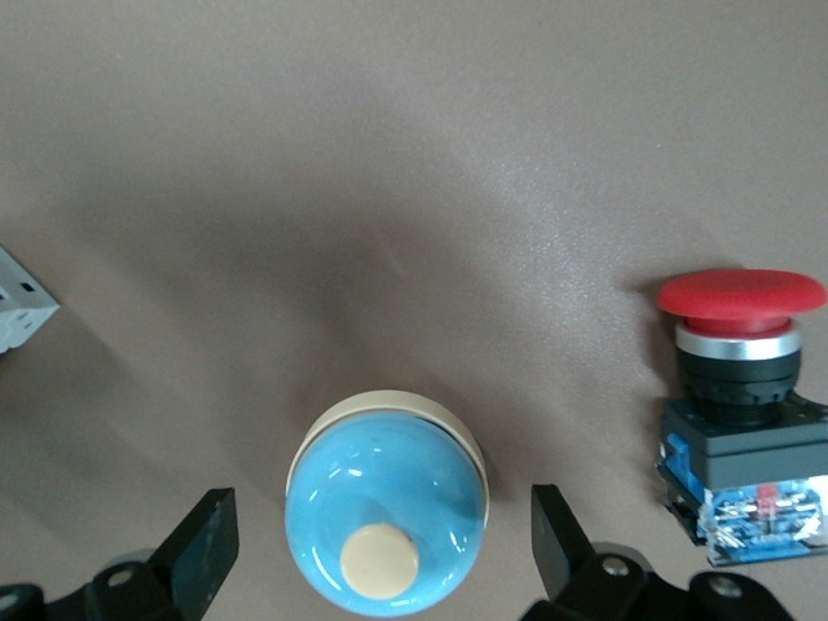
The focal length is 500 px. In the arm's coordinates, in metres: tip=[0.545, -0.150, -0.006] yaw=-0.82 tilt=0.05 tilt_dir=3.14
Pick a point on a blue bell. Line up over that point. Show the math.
Blue bell: pixel (384, 518)
Going straight down, the gripper lands at: (383, 494)
Offset right in the picture ≈ 0.004 m
Offset up in the picture ≈ 0.013 m (measured in the arm's xy plane; from this camera angle, the point appears below the landing spot)
Picture right, in the arm's axes = (cos(yaw), sin(yaw)) = (cos(-0.82), sin(-0.82)) = (0.682, -0.731)
Picture up, in the arm's axes = (-sin(yaw), cos(yaw)) = (0.731, 0.682)
Move = offset right × picture right + offset up × picture up = 0.004 × (0.682, -0.731) + 0.013 × (0.731, 0.682) = (0.012, 0.006) m
Target = tip + move = (0.545, -0.150) + (0.012, 0.006) = (0.557, -0.144) m
Length of the move = √(0.012² + 0.006²) = 0.013 m
Already lined up (within 0.02 m)? 0.013 < 0.02, so yes
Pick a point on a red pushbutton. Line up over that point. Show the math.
Red pushbutton: pixel (744, 393)
Going straight down, the gripper lands at: (383, 494)
Offset right in the picture ≈ 0.096 m
Offset up in the picture ≈ 0.043 m
Picture right, in the arm's axes = (cos(yaw), sin(yaw)) = (cos(-0.82), sin(-0.82)) = (0.682, -0.731)
Picture up, in the arm's axes = (-sin(yaw), cos(yaw)) = (0.731, 0.682)
Move = offset right × picture right + offset up × picture up = 0.096 × (0.682, -0.731) + 0.043 × (0.731, 0.682) = (0.097, -0.041) m
Target = tip + move = (0.545, -0.150) + (0.097, -0.041) = (0.642, -0.191) m
Length of the move = √(0.097² + (-0.041)²) = 0.105 m
Already lined up (within 0.02 m)? 0.105 ≥ 0.02, so no
